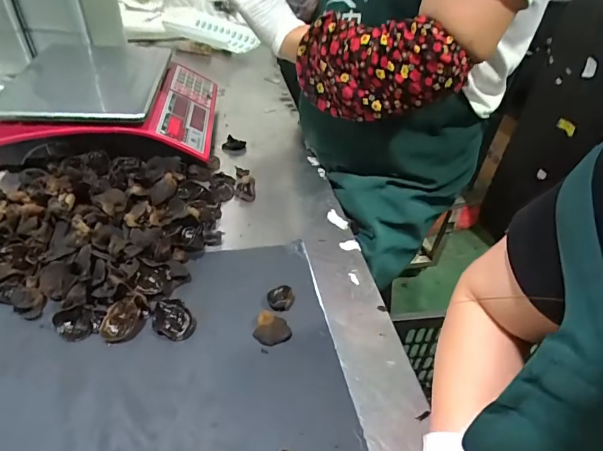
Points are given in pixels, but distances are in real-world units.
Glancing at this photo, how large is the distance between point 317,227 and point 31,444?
17.08 inches

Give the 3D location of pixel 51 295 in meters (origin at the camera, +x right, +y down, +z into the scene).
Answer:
(-0.300, 0.083, 0.510)

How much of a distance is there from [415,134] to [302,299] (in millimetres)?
366

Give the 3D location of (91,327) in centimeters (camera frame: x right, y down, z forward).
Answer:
(-23.5, 11.5, 47.8)

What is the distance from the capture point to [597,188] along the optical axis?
0.251m

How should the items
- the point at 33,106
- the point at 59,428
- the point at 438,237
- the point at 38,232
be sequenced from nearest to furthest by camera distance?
the point at 59,428
the point at 38,232
the point at 33,106
the point at 438,237

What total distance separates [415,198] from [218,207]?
1.066 feet

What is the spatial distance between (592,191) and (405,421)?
0.279m

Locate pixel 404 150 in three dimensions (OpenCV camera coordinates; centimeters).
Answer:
(17.7, -12.8, 72.9)

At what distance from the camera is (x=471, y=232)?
8.160ft

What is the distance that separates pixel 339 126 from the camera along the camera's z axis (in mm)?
704

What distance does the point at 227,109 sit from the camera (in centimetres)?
99.4

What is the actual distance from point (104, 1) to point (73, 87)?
222mm

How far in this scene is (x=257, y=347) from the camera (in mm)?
476

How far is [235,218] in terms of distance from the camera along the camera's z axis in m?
0.660

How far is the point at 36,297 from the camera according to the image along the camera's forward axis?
499mm

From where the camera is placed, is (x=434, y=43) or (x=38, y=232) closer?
(x=38, y=232)

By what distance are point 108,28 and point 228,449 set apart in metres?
0.987

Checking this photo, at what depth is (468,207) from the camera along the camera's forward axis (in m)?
2.623

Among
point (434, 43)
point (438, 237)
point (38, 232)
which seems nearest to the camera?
point (38, 232)

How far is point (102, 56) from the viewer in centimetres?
102.6

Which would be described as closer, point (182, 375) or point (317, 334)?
point (182, 375)

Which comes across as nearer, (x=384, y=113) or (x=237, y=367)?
(x=237, y=367)
